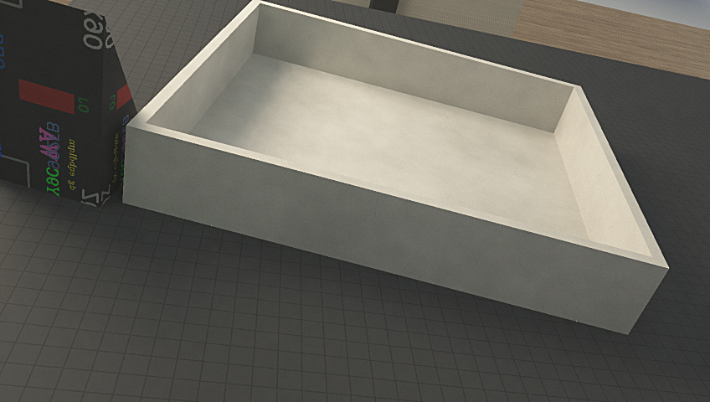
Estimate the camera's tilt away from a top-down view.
58°
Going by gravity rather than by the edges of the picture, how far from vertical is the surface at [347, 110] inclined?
90°
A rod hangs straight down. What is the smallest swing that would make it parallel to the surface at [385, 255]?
0°
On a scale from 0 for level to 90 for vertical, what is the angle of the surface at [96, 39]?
90°
